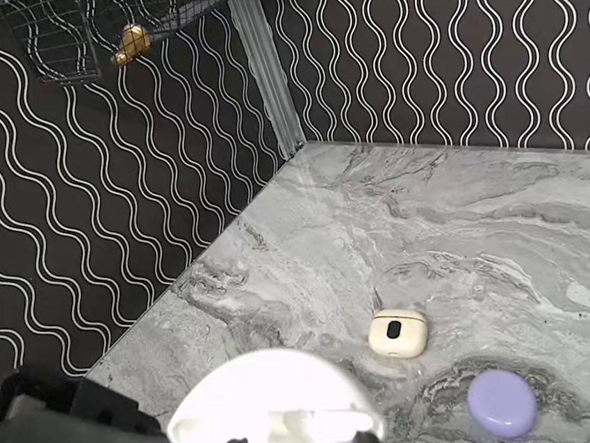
The point at column 214, row 28 or the lilac case near column 502, row 404, which one's closer?
Answer:
The lilac case near column 502, row 404
which is deeper the point at column 372, row 271 or the cream case near column 398, row 334
Answer:
The point at column 372, row 271
I'd like the distance from the camera to the point at column 353, row 136.
Answer:
82.0 centimetres
Find the distance between the point at column 80, row 92 and the camera.
Answer:
57.4 centimetres
Need to know if the point at column 117, row 60 is further from the camera than the point at column 545, row 145. Answer yes or no.
Answer:
No
